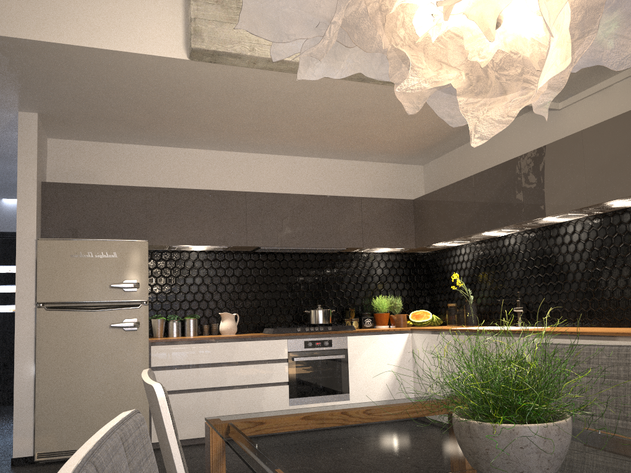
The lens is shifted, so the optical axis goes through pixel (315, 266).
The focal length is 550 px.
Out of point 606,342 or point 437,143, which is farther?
point 437,143

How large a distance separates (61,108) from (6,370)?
4.41 meters

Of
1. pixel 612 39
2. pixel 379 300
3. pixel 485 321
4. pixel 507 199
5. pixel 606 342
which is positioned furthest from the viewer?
pixel 379 300

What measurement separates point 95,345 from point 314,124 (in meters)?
2.60

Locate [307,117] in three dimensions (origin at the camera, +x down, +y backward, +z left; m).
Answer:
(-1.27, -4.64, 0.07)

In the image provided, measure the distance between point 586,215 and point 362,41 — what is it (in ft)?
10.5

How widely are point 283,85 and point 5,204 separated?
509cm

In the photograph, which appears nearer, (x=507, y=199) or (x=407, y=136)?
(x=507, y=199)

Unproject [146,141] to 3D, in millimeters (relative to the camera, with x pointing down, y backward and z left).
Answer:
(-1175, -5144, 1595)

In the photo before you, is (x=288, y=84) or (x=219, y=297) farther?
(x=219, y=297)

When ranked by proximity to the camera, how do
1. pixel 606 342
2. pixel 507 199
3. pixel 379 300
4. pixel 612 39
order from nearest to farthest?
pixel 612 39 < pixel 606 342 < pixel 507 199 < pixel 379 300

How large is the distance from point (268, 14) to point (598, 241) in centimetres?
350

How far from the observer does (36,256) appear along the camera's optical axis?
430 centimetres

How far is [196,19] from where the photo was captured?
3.41m

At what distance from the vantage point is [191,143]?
206 inches

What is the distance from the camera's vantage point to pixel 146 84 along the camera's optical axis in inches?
153

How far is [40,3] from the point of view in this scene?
3267 millimetres

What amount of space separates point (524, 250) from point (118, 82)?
11.5 feet

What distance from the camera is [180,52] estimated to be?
3532mm

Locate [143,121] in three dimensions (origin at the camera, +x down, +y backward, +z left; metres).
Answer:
(-1.23, -4.60, 1.45)

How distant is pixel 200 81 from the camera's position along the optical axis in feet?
12.7

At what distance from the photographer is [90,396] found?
422 cm

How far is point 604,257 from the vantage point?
3.95m
